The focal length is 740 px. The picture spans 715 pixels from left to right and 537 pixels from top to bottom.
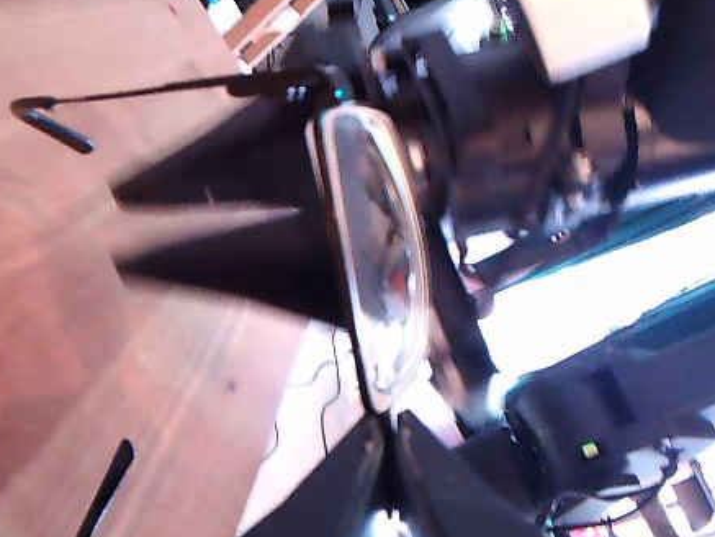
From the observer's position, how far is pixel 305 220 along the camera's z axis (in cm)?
21.2

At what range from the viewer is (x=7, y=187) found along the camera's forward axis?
271mm

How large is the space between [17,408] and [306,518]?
0.542 ft

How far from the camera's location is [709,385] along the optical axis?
41.4 cm

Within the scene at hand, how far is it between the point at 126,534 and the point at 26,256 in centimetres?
10.2

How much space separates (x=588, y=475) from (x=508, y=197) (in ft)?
0.849

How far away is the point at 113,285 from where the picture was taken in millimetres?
301

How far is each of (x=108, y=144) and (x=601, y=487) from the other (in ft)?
1.060

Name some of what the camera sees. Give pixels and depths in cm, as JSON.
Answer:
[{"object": "lens", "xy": [377, 256], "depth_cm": 12.5}]

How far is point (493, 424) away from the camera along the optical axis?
48.4 centimetres

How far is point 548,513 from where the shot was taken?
442 mm

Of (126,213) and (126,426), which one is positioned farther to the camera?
(126,213)

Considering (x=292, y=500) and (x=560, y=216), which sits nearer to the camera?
(x=292, y=500)

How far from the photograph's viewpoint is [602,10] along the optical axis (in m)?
0.182

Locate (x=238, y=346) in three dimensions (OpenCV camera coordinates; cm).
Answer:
(-6.0, 3.9, 37.4)

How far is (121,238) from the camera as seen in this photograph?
32.4cm

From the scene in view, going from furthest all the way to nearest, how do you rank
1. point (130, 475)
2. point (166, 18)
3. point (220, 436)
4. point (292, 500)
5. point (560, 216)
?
point (166, 18) → point (220, 436) → point (130, 475) → point (560, 216) → point (292, 500)

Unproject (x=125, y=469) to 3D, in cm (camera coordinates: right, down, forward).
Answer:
(-8.0, 6.9, 25.7)
